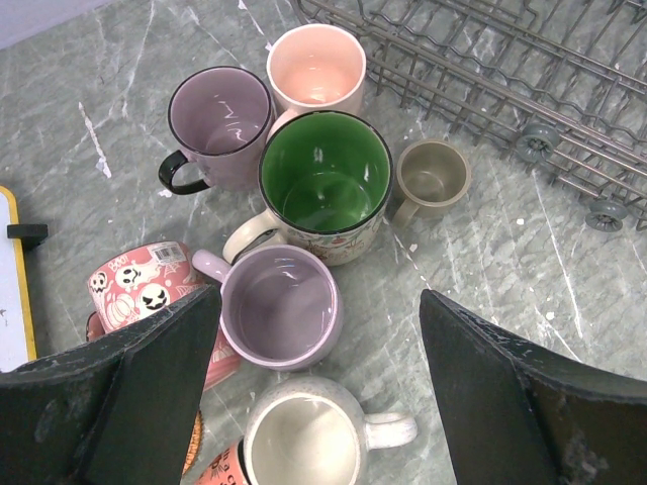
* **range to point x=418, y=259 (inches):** 15.3
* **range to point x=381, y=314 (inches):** 14.7
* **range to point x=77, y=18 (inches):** 18.7
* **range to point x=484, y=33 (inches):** 17.9
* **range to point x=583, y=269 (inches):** 15.0
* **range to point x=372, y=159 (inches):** 12.7
